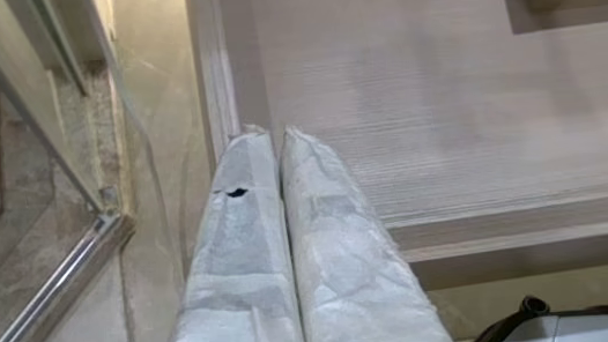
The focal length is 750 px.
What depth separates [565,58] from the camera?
0.616 metres

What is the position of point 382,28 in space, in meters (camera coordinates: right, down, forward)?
(0.057, -0.110, 0.605)

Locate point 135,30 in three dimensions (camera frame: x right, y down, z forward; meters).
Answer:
(-0.201, -0.162, 0.865)

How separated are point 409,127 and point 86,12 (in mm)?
324

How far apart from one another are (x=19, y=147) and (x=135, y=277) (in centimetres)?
19.5

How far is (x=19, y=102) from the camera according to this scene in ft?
1.473

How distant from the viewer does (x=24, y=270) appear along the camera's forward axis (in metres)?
0.745

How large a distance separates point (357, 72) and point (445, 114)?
2.91 inches

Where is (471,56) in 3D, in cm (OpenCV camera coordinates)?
(12.5, -8.8, 60.7)

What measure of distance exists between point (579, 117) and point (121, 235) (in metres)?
0.455

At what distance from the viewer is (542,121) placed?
0.599 metres

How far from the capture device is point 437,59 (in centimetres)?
60.3

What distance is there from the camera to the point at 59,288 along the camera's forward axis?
0.735 meters

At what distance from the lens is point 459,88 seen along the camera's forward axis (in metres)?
0.599

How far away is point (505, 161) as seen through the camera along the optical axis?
58.7cm

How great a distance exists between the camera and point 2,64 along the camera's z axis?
1.340ft
